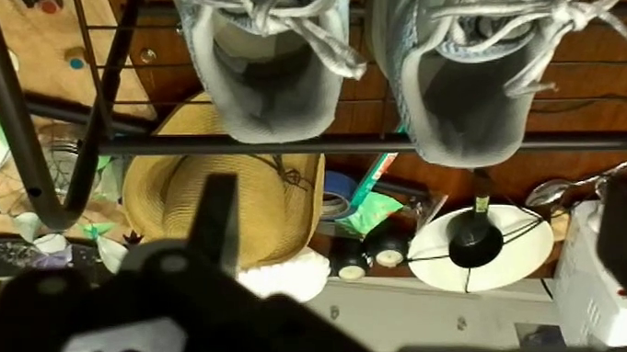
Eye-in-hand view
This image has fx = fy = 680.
> Which is more close to camera, the spot at pixel (284,187) or the spot at pixel (239,62)?
The spot at pixel (239,62) sits closer.
> Does the spot at pixel (146,165) or the spot at pixel (5,241) sit farther from the camera?
The spot at pixel (5,241) is more distant.
> Under 300 centimeters from the camera, the spot at pixel (456,306)?
yes
> Work out which of the spot at pixel (435,20) and the spot at pixel (39,286) is closer to the camera.
the spot at pixel (39,286)
> How far from the spot at pixel (435,20) is the spot at pixel (5,241)? Give it in centimetres.
Around 91.9 centimeters, point to point.
> Estimate the true distance between the spot at pixel (239,62) and the spot at pixel (284,187). Give it in centimetres.
It's about 53.1 centimeters.
